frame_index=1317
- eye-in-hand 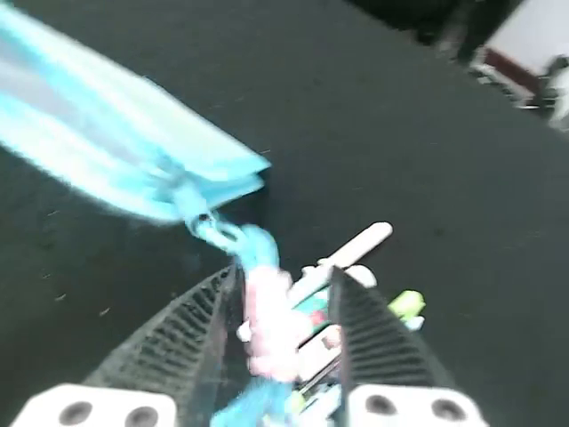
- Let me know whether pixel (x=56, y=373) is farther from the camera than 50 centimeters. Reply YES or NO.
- NO
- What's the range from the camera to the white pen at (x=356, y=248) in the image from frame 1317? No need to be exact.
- 30 centimeters
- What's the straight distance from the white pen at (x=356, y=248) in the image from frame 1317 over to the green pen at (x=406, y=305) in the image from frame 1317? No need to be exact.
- 5 centimeters
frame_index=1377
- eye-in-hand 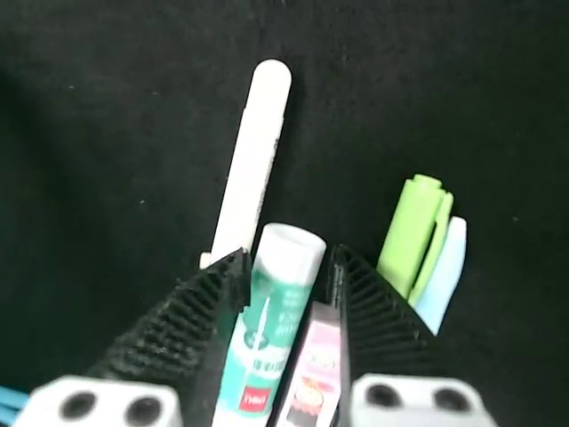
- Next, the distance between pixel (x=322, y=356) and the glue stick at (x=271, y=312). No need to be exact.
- 2 centimeters
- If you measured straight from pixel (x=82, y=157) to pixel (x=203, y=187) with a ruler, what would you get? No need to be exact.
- 4 centimeters
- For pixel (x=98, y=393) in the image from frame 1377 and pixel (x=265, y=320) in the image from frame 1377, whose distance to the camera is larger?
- pixel (x=265, y=320) in the image from frame 1377
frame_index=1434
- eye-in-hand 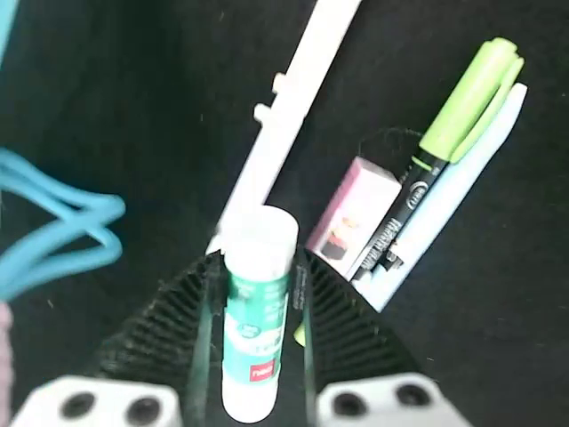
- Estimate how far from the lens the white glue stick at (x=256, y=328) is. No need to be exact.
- 13 centimeters
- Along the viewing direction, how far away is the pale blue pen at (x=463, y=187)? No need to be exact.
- 15 centimeters
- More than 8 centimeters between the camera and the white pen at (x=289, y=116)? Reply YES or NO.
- YES
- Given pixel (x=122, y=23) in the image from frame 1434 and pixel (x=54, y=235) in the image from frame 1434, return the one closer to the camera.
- pixel (x=122, y=23) in the image from frame 1434
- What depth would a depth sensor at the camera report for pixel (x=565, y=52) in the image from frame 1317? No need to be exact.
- 134 centimeters
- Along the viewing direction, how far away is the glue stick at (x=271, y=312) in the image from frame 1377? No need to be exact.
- 13 centimeters
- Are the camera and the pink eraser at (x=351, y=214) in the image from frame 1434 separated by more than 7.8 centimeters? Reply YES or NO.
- YES
